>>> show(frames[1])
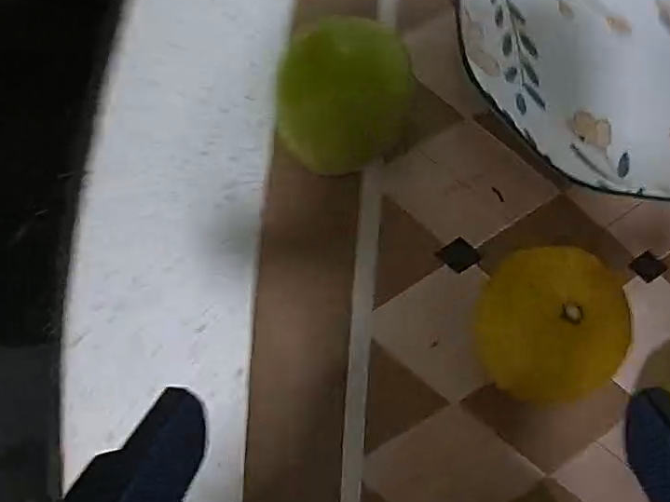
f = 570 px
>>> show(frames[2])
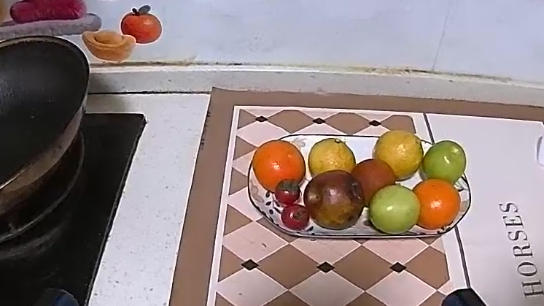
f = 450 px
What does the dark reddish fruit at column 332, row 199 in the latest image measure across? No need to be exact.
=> Roughly 6 centimetres.
